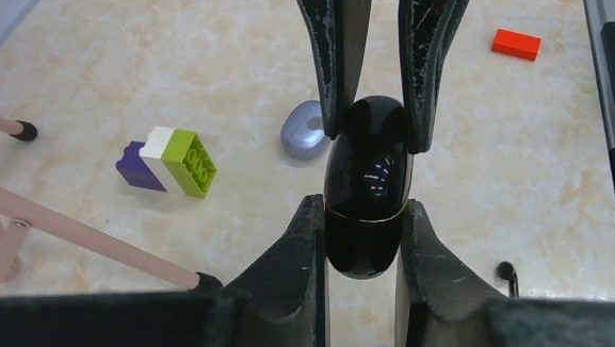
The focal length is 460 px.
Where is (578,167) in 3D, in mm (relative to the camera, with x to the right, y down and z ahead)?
(257, -5, 409)

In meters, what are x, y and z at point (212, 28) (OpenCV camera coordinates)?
(-0.115, -0.180, 0.576)

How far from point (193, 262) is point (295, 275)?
13.67 inches

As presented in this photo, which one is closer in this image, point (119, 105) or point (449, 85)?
point (449, 85)

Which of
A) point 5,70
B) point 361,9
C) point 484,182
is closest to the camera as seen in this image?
point 361,9

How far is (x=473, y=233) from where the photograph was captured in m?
0.39

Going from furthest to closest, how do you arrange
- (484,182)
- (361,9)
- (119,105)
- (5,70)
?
(5,70) → (119,105) → (484,182) → (361,9)

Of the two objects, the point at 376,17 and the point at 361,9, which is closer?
the point at 361,9

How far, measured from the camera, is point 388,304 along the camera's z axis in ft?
1.22

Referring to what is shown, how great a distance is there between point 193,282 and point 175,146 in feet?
0.37

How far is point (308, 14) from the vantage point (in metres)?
0.11

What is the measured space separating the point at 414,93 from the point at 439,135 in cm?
34.8

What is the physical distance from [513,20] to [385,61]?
0.555 feet

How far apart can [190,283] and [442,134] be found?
268mm

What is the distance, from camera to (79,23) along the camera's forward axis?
2.007 ft

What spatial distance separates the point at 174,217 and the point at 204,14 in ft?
0.93

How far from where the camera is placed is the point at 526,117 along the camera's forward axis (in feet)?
1.46

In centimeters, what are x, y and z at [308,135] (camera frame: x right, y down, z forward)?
(0.2, -3.6, 43.8)

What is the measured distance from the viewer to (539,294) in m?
0.36

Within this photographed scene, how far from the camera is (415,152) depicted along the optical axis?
0.435 ft

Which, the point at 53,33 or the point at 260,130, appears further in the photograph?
the point at 53,33

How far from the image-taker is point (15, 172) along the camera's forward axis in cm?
49.6

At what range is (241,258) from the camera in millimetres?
412
